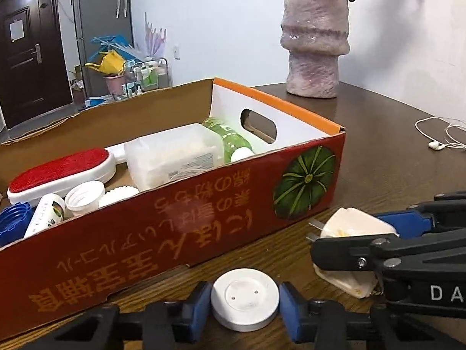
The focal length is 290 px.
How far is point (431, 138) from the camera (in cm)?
38.6
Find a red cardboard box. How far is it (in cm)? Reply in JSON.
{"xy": [45, 277], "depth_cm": 12.5}
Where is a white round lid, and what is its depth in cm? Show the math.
Pixel: (244, 295)
Endpoints: (245, 268), (245, 331)
Apparent span = 331 − 268 = 63 px
Actual span ≈ 3.6 cm
Distance = focal length × actual span / apparent span = 290 × 3.6 / 63 = 16.6 cm
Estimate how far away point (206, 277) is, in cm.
18.4
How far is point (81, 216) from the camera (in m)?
0.12
